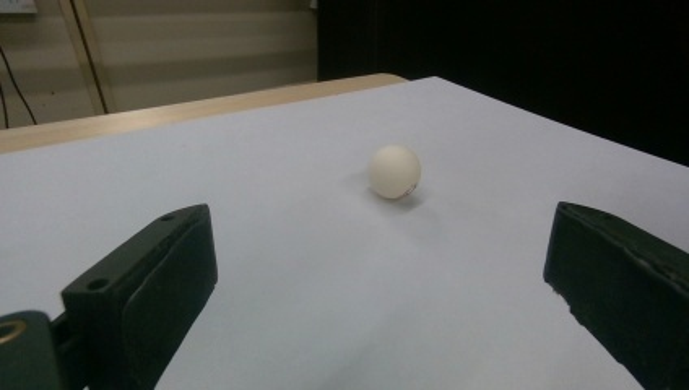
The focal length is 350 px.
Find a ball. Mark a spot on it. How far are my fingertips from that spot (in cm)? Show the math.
Where the fingertips would meet: pixel (374, 218), depth ≈ 11.4 cm
Ball: pixel (394, 171), depth ≈ 24.5 cm
Ahead = object depth − fingertip depth = 24.5 − 11.4 = 13.1 cm
Right of the fingertips ≈ 2.5 cm
Down from the fingertips ≈ -2.4 cm
Total distance = √(ahead² + right² + down²) = √(13.1² + 2.5² + (-2.4)²) = 13.6 cm
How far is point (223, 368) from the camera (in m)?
0.15
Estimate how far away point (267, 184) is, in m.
0.27
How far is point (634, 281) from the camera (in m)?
0.06
